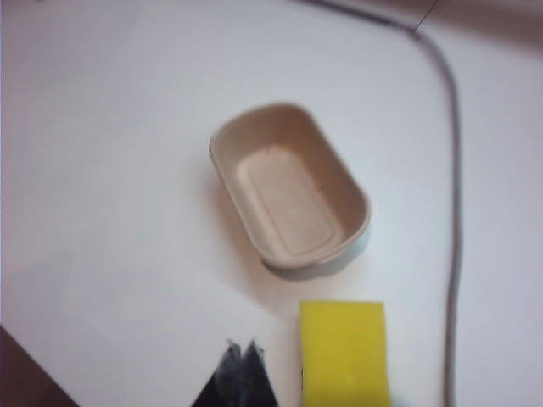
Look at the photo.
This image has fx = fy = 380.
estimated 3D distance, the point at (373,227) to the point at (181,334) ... 20.6 centimetres
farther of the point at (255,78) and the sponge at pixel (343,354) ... the point at (255,78)
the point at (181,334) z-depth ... 34.8 centimetres
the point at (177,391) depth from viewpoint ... 32.2 centimetres
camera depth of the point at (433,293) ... 33.8 centimetres
